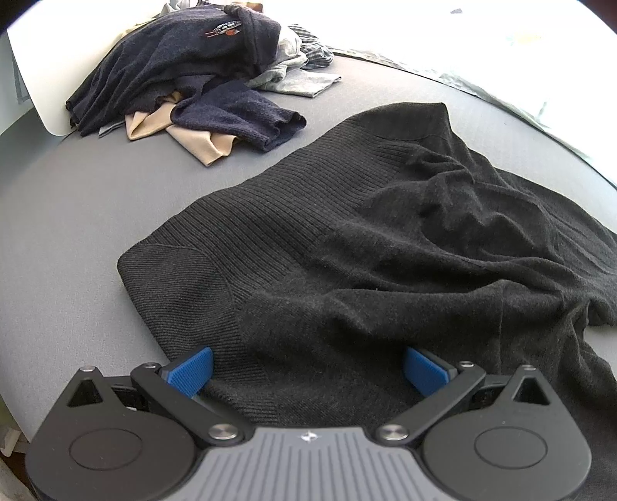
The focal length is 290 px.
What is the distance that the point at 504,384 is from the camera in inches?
3.07

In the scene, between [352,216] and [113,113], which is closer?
[352,216]

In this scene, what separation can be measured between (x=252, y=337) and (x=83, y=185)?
0.956 ft

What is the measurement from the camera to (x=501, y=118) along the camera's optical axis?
0.336m

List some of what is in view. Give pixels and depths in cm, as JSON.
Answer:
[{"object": "black ribbed sweater", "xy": [366, 239], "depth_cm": 17.4}]

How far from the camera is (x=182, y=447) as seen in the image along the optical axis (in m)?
0.052

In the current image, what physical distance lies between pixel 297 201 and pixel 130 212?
0.151 metres

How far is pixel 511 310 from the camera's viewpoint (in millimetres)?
141

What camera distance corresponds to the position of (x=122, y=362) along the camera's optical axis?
147 mm

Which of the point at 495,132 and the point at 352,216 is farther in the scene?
the point at 495,132

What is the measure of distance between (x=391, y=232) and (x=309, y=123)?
0.178 m

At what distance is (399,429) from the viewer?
6.2 cm

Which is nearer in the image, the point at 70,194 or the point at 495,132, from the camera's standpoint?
the point at 70,194

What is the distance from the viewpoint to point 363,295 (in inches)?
5.95

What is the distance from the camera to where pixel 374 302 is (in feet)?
0.481

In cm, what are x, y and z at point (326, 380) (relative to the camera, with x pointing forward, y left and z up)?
(13.9, -0.9, -5.0)

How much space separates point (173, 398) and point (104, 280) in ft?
0.523

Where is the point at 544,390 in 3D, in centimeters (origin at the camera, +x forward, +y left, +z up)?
(6.6, -7.8, -3.6)
